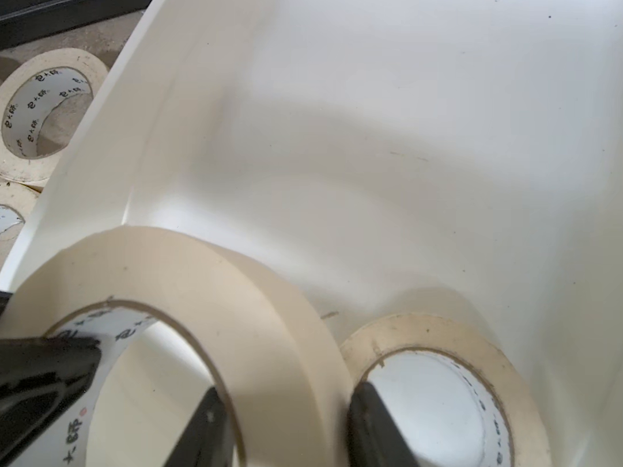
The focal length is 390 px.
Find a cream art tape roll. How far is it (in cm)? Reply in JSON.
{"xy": [57, 76], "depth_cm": 33.9}
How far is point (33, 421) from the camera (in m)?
0.104
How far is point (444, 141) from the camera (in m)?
0.290
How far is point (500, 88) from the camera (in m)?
0.297
